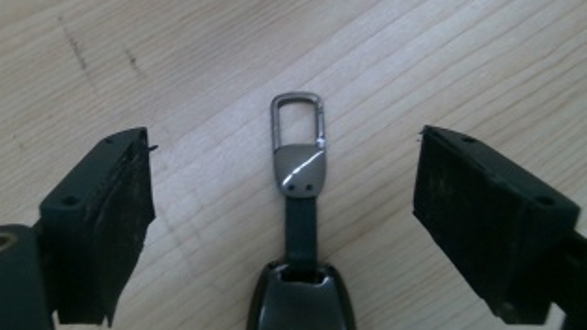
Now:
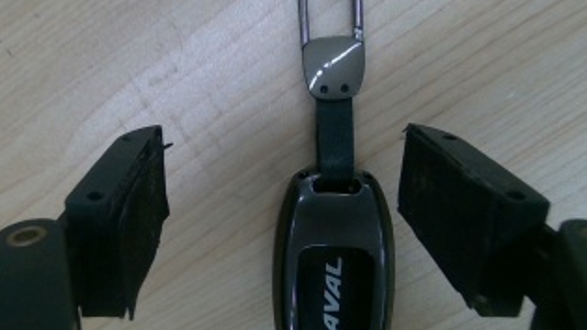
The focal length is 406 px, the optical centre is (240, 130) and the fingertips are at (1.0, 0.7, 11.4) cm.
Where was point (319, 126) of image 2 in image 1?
[288, 222]
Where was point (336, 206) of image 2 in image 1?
[302, 295]
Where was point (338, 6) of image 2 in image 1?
[304, 120]
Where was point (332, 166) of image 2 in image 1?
[299, 258]
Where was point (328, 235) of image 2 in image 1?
[295, 325]
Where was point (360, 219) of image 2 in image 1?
[325, 309]
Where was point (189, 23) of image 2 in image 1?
[179, 128]
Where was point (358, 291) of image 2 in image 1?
out of view
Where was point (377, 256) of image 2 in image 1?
out of view
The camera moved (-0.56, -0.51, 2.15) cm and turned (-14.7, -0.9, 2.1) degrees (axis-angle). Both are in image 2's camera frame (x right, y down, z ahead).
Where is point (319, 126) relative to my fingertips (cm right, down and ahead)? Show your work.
Same point in image 1: (288, 222)
Lens distortion: small
Without the rotation = (288, 222) rotated by (14.7, 0.9, -2.1) degrees = (295, 115)
Disparity in x = 295 - 319 = -24 px
Pixels from centre = 295 - 240 = 55 px
Depth = (focal length * move right - pixels from centre * move ahead) / disparity = (406 * (-0.56) - 55 * 2.15) / (-24) = (-227.36 - 118.25) / (-24) = -345.61 / (-24) = 14.4 cm
Right of the camera = (x - centre x) * depth / focal length = (319 - 240) * 14.4 / 406 = 2.8 cm
Down from the camera = (y - centre y) * depth / focal length = (126 - 130) * 14.4 / 406 = -0.1 cm
Offset = (right, down, depth) - fingertips = (2.8, -0.1, 14.4) - (1.0, 0.7, 11.4) = (1.8, -0.8, 3.0) cm
Between the fingers? no
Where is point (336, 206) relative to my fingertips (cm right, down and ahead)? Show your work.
Same point in image 1: (302, 295)
Lens distortion: small
Without the rotation = (302, 295) rotated by (14.7, 0.9, -2.1) degrees = (308, 181)
Disparity in x = 308 - 336 = -28 px
Pixels from centre = 308 - 240 = 68 px
Depth = (focal length * move right - pixels from centre * move ahead) / disparity = (406 * (-0.56) - 68 * 2.15) / (-28) = (-227.36 - 146.2) / (-28) = -373.56 / (-28) = 13.3 cm
Right of the camera = (x - centre x) * depth / focal length = (336 - 240) * 13.3 / 406 = 3.1 cm
Down from the camera = (y - centre y) * depth / focal length = (206 - 130) * 13.3 / 406 = 2.5 cm
Offset = (right, down, depth) - fingertips = (3.1, 2.5, 13.3) - (1.0, 0.7, 11.4) = (2.1, 1.8, 1.9) cm
Between the fingers? no
